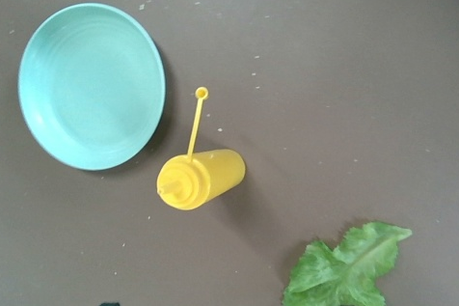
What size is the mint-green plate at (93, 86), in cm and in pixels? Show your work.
Actual size ~ 19.9 cm
Edges: (91, 3), (91, 170)
Apparent size = 170 - 3 = 167 px
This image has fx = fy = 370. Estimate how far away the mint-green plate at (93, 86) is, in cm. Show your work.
Distance = focal length * actual size / apparent size = 370 * 19.9 / 167 = 44.1 cm
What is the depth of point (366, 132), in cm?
42.2
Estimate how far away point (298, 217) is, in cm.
44.9
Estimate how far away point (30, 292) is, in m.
0.534
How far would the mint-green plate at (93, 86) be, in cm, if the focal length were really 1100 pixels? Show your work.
Distance = focal length * actual size / apparent size = 1100 * 19.9 / 167 = 131.1 cm
